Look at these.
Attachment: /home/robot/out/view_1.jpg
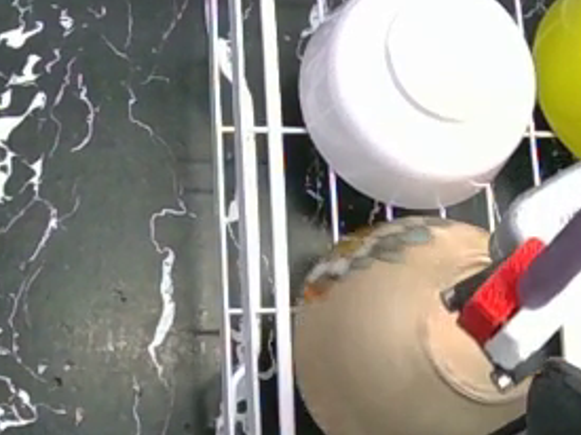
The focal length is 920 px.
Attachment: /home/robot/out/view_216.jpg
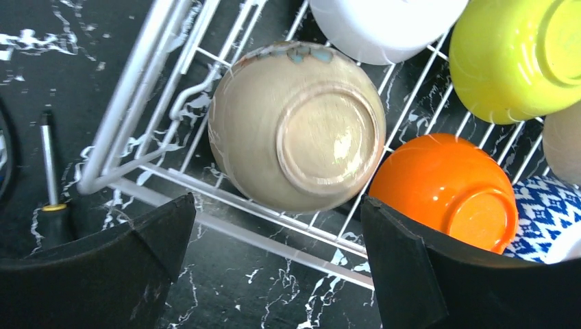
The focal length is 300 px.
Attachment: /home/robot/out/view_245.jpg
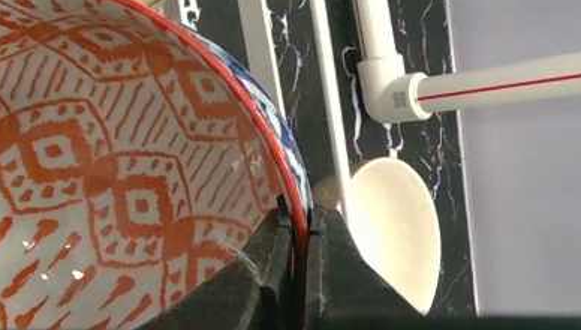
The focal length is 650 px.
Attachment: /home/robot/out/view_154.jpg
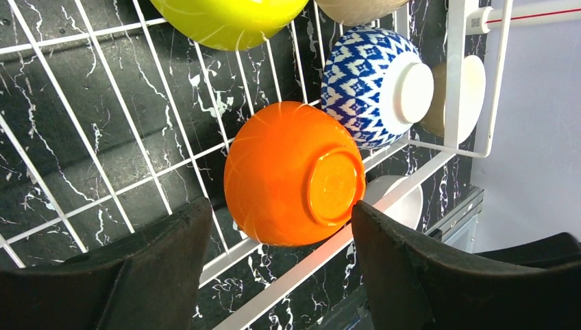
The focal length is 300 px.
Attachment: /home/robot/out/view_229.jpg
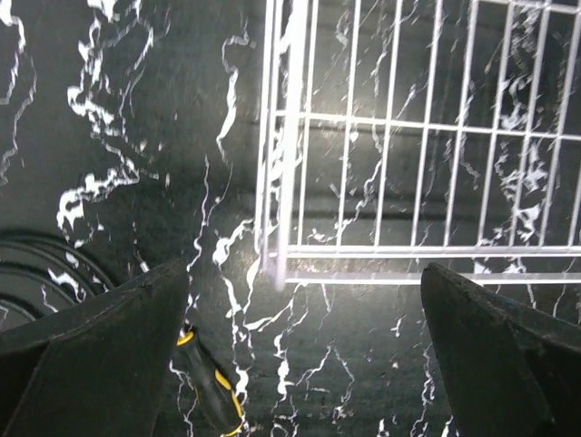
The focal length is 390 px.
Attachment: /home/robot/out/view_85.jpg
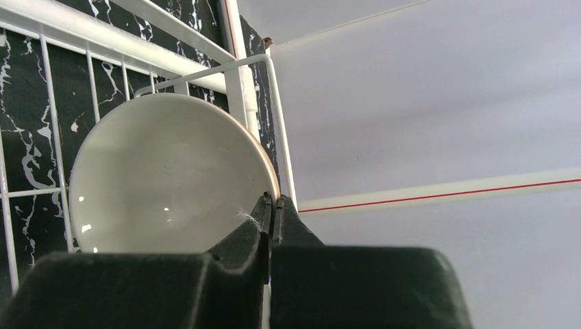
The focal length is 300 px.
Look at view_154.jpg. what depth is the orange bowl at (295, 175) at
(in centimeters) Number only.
18.5
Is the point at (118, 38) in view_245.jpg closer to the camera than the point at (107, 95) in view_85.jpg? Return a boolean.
True
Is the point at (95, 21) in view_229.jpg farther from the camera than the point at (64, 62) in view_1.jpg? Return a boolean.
False
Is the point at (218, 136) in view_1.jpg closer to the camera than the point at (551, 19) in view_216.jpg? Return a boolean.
False
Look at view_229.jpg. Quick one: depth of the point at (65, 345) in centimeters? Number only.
7.7
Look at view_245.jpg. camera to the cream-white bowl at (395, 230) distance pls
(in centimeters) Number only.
44.1
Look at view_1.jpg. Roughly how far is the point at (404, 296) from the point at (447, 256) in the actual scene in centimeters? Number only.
2.6
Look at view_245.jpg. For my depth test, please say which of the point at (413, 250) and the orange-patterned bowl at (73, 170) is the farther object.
point at (413, 250)
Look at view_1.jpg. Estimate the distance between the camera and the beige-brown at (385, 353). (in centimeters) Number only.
35.0
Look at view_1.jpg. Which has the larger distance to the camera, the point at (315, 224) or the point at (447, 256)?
point at (315, 224)
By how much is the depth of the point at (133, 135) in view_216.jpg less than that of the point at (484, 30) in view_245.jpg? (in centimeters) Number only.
38.4
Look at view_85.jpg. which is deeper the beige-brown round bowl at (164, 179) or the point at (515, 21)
point at (515, 21)
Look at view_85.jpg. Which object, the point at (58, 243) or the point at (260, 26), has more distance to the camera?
point at (260, 26)
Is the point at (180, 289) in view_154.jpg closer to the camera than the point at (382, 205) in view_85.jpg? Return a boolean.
True
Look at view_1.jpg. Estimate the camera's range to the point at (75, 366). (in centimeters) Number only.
42.4
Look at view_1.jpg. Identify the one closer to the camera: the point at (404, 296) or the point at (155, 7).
point at (404, 296)
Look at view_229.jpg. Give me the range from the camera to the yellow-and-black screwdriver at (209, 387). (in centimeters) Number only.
29.0
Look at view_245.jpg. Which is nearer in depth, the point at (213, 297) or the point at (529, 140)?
point at (213, 297)
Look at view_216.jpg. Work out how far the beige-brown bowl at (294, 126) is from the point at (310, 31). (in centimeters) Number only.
14.7
